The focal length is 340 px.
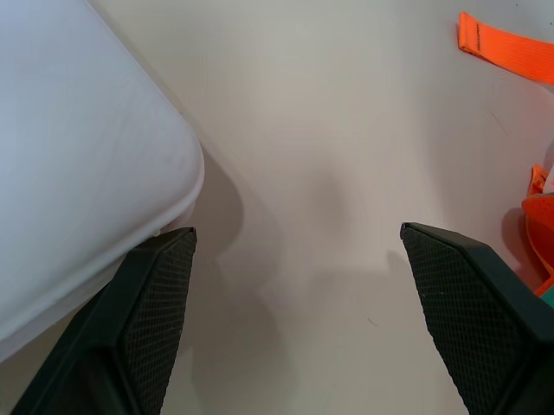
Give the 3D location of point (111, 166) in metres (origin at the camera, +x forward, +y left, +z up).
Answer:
(0.082, 0.039, 0.010)

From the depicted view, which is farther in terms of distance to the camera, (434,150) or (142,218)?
(434,150)

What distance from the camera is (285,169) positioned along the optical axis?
132mm

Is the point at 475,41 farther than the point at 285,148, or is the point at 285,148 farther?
the point at 475,41

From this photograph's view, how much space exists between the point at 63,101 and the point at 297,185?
0.262ft

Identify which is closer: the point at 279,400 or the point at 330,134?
the point at 279,400

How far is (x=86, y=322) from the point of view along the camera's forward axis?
5.8 centimetres

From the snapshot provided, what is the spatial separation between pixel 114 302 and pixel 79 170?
1.41 inches

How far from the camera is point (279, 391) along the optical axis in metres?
0.10

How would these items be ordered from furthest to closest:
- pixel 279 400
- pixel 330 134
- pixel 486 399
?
pixel 330 134 → pixel 279 400 → pixel 486 399

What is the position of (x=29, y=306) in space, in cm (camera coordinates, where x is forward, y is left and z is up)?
(6.9, 4.9, -2.0)

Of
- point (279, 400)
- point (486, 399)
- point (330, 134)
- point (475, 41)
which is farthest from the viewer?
point (475, 41)

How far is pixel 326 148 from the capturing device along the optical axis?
0.14 meters

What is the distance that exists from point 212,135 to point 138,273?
72mm

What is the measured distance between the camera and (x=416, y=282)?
9.6cm

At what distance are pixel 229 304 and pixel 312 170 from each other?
61 millimetres

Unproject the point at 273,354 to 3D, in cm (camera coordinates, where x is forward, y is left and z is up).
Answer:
(10.8, -0.1, -4.7)

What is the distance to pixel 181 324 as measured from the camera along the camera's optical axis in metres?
0.08

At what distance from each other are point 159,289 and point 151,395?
2.0cm

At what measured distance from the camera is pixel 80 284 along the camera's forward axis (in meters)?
0.07

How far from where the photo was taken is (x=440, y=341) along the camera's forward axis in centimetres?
8.1

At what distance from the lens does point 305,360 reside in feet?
0.36

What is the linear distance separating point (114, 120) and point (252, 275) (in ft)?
0.21
